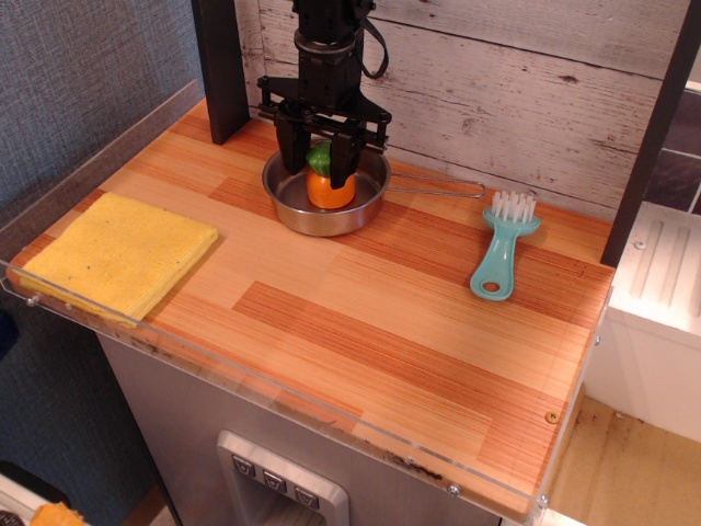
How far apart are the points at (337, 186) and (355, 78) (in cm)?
7.8
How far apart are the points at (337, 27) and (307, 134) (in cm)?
10.6
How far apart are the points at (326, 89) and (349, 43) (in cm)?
3.4
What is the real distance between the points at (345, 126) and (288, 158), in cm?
5.6
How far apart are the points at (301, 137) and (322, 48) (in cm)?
8.9
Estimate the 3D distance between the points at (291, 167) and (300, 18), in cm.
11.8
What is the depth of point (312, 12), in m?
0.409
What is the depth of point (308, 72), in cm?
44.0
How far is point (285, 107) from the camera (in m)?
0.475
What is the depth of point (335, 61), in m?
0.427
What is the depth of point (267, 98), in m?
0.481
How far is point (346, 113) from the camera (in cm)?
45.0
